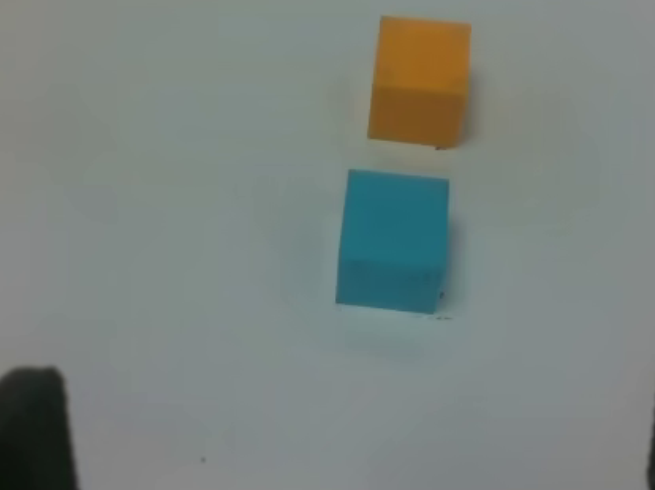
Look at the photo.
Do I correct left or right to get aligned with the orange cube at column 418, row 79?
Right
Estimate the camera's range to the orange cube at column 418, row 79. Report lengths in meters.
0.413 meters
